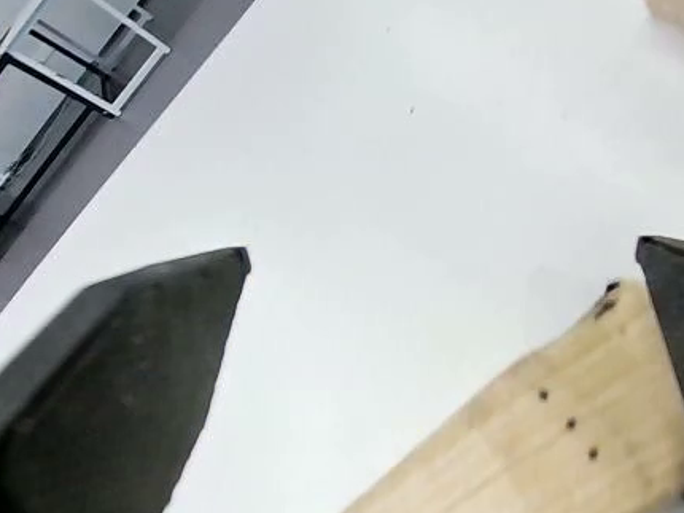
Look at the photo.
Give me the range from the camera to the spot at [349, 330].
192 millimetres, roughly.
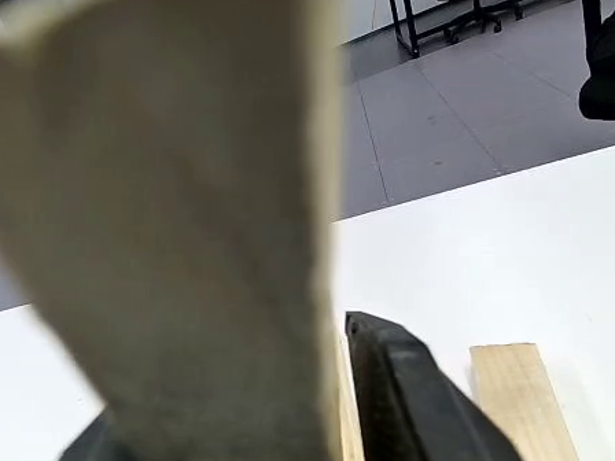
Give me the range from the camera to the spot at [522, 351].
230 millimetres, roughly.
